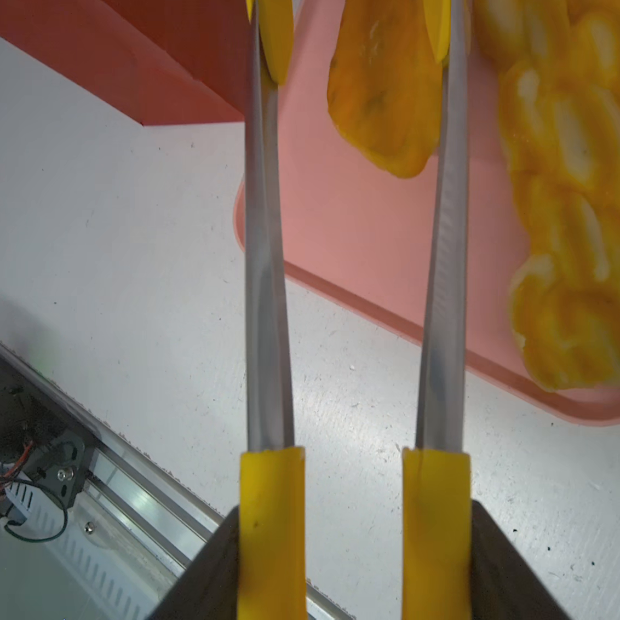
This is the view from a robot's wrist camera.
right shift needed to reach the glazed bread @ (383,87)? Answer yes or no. yes
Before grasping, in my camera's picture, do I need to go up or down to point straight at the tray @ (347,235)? up
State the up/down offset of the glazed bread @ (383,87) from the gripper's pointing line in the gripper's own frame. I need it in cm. 9.4 up
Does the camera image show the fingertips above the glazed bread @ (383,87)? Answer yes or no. no
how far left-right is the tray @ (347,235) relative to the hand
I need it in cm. 0.8 right
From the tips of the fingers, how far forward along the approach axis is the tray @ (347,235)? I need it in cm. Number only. 16.5
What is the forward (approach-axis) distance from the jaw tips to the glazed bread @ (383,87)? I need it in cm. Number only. 11.3
